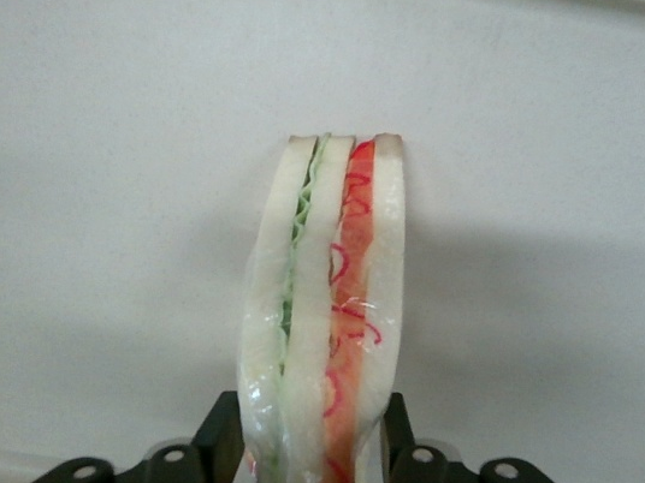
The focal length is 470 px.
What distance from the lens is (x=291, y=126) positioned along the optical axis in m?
0.196

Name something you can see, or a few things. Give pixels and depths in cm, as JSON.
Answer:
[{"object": "tray", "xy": [105, 210], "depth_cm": 20.9}, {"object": "sandwich", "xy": [327, 318], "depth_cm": 13.6}]

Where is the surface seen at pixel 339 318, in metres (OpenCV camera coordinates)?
(0.005, 0.023, 0.136)

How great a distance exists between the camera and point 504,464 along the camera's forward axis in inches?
4.08

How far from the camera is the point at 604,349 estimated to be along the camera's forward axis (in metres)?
0.202

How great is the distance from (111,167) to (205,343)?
87 millimetres

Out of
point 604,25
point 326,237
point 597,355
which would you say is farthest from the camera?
point 597,355

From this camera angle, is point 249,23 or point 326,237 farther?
point 249,23

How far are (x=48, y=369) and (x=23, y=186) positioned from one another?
0.285 ft

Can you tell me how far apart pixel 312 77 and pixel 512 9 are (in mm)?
81

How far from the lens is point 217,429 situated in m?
0.130

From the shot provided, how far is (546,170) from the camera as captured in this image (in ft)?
0.622

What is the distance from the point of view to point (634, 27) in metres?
0.176

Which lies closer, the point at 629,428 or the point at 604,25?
the point at 604,25

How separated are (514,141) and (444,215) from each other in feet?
0.135

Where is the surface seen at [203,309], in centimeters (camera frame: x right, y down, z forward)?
(-5.4, 3.1, 21.5)

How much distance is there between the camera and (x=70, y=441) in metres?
0.234

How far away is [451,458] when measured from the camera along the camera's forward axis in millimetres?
219
